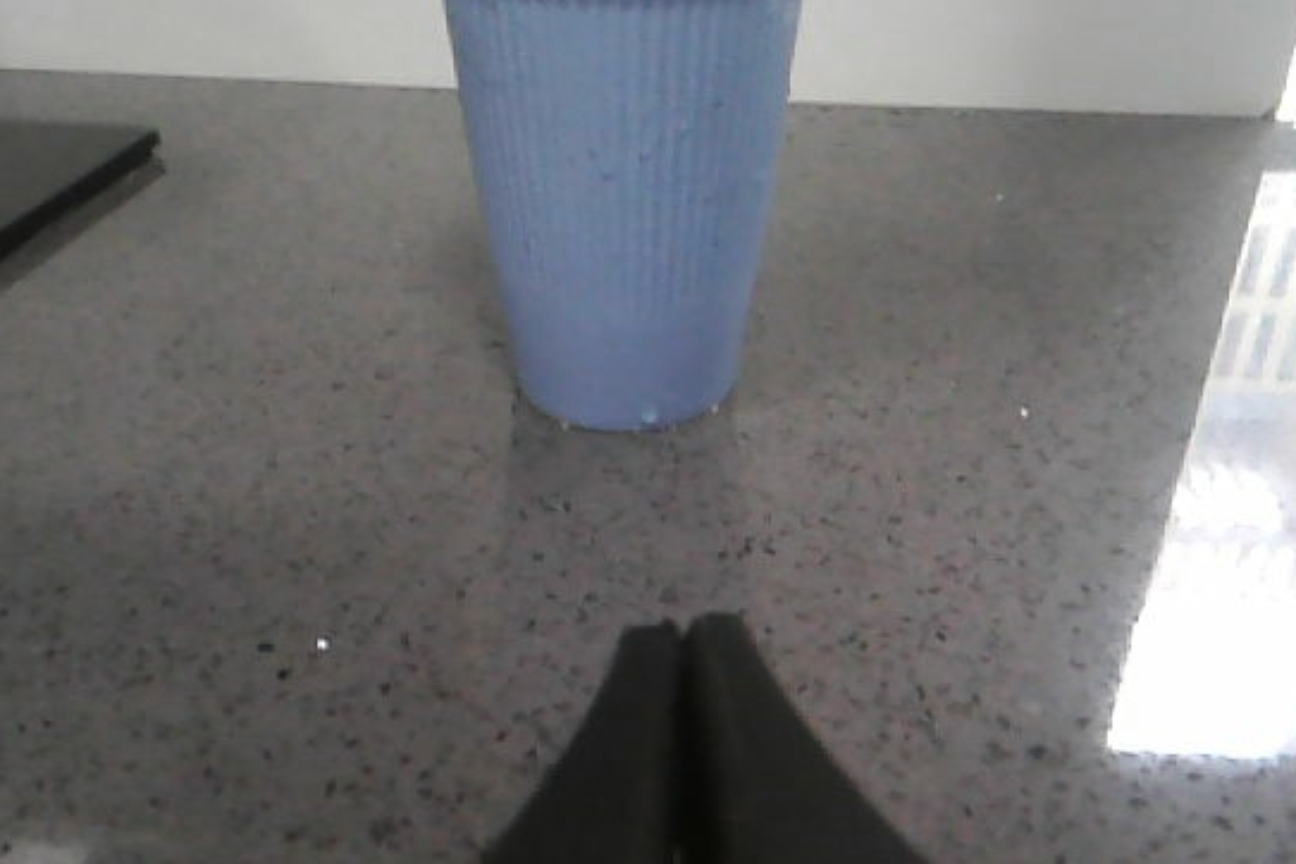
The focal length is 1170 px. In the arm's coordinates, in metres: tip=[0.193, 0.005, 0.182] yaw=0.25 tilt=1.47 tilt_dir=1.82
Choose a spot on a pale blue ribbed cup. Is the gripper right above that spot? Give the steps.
Pale blue ribbed cup: at (626, 165)
Where the gripper would land: below the image
Gap right in the image ≈ -0.011 m
Gap up in the image ≈ 0.144 m
Image right, in the arm's axes = (cos(yaw), sin(yaw)) = (cos(0.25), sin(0.25)) = (0.969, 0.247)
Image up, in the arm's axes = (-sin(yaw), cos(yaw)) = (-0.247, 0.969)
Move = gap right * image right + gap up * image up = -0.011 * (0.969, 0.247) + 0.144 * (-0.247, 0.969) = (-0.046, 0.137) m
Target = tip + move = (0.193, 0.005) + (-0.046, 0.137) = (0.147, 0.142) m
Length of the move = sqrt((-0.046)^2 + 0.137^2) = 0.145 m
Lined up (within 0.02 m)? 0.145 >= 0.02, so no
